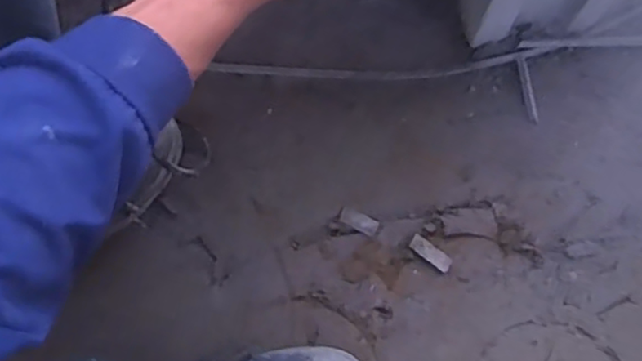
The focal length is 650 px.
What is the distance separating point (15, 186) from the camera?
282 millimetres

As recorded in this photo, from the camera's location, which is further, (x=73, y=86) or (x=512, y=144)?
(x=512, y=144)

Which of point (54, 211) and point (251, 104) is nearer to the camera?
point (54, 211)

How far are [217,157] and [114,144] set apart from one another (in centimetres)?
38.6

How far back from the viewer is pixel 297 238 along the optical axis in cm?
66.7

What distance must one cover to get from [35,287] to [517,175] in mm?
513

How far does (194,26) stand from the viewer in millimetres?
345

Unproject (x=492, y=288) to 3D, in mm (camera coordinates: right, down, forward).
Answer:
(173, 110, 659)

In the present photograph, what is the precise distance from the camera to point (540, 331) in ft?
2.137

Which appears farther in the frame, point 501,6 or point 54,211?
point 501,6

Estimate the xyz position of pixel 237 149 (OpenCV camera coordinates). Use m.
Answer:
(-0.090, -0.033, 0.700)

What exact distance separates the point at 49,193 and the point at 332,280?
394 mm

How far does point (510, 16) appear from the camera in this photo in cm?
69.7

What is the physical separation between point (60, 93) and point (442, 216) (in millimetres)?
441

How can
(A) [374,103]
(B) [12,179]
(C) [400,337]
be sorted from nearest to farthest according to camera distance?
(B) [12,179] < (C) [400,337] < (A) [374,103]

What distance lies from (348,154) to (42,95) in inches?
16.46

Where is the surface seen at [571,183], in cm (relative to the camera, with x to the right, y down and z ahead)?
(26.2, 0.3, 68.1)

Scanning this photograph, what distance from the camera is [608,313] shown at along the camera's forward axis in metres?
0.660

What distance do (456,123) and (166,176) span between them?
31.4 centimetres

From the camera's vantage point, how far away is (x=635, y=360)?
646mm

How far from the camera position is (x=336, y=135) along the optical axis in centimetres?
70.0

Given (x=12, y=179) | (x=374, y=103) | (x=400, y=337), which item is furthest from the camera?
(x=374, y=103)

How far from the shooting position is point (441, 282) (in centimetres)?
64.9
